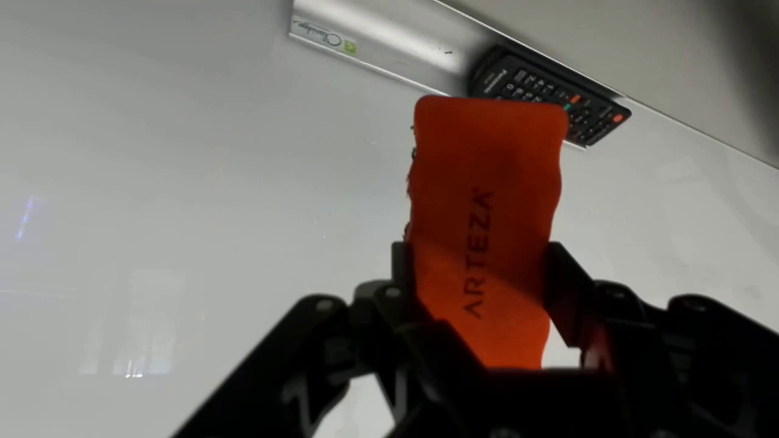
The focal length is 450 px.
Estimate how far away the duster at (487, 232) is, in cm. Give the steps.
Actual size ≈ 4.9 cm
Opposite edges: (409, 226), (548, 237)
Size in the image = √((548 - 409)² + (237 - 226)²) = 139 px
Depth = focal length · actual size / size in the image = 450 · 4.9 / 139 = 15.9 cm
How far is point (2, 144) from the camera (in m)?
0.256
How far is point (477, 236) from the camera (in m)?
0.156
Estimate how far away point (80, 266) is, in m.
0.285
